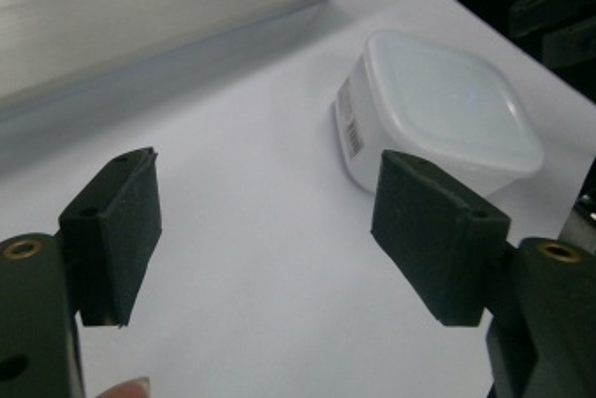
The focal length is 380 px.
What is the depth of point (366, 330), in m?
0.223
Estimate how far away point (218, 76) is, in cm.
29.5
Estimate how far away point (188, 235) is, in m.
0.221
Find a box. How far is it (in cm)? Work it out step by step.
Location: (440, 108)
Endpoints: (334, 109), (526, 115)
Span in pixels = √((526 − 334)² + (115 − 109)²) = 192 px
Physical span ≈ 13.3 cm
Depth = focal length × physical span / span in pixels = 380 × 13.3 / 192 = 26.3 cm
